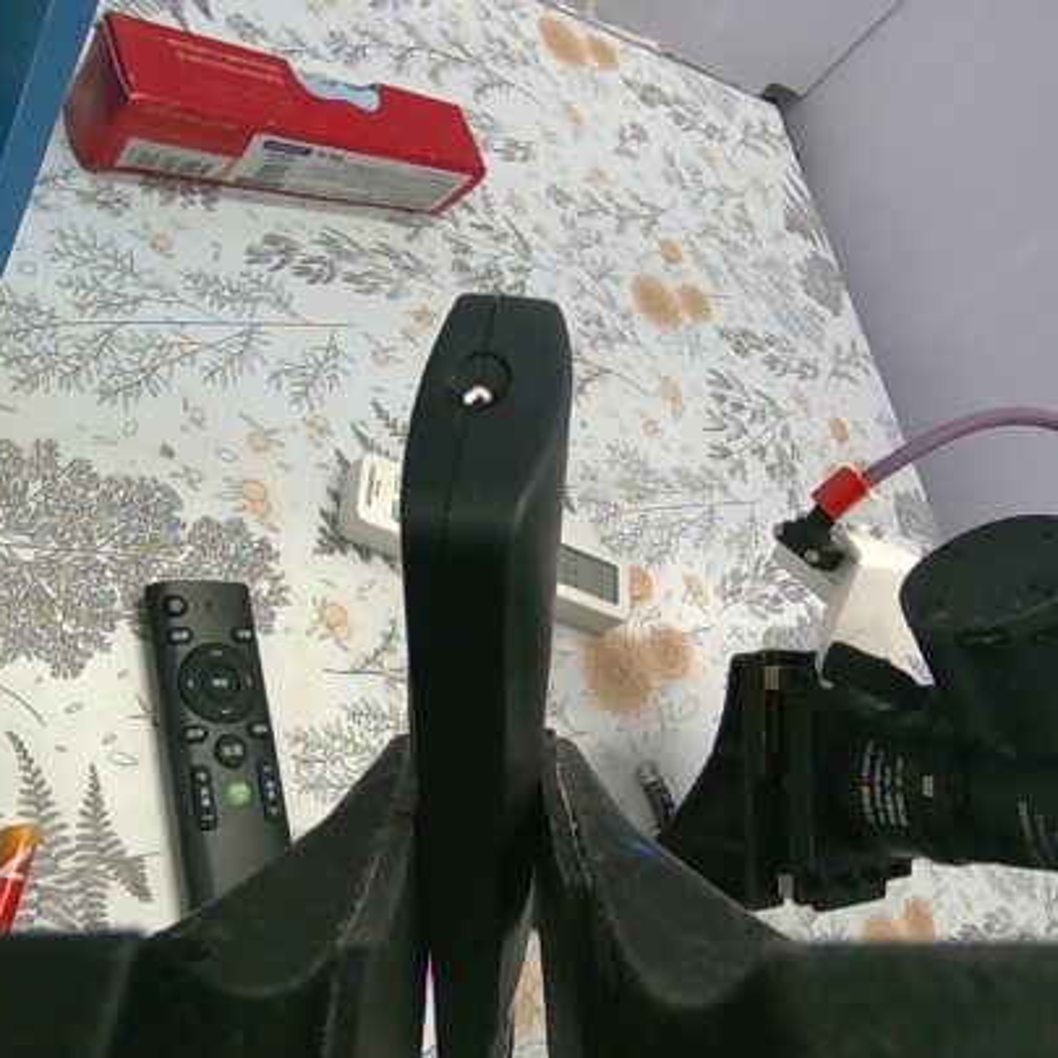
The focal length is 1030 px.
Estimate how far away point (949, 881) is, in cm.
60.6
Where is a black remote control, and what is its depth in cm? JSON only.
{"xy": [205, 641], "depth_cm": 36.5}
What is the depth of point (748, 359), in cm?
67.8
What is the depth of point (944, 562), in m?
0.318
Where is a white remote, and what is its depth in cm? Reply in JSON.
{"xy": [594, 581], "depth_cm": 48.7}
